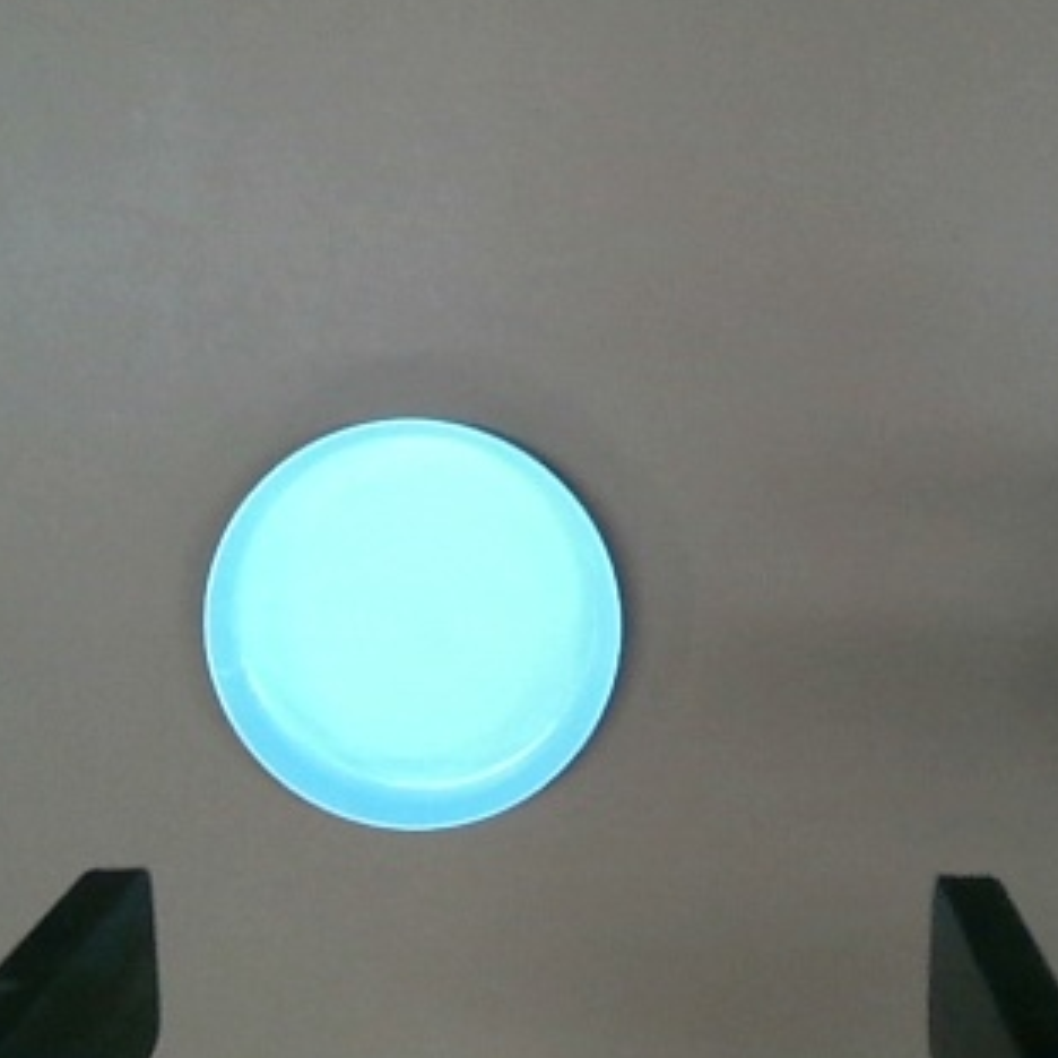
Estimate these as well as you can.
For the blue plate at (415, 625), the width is 0.19 m.
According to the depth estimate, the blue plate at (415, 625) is 0.60 m from the camera.
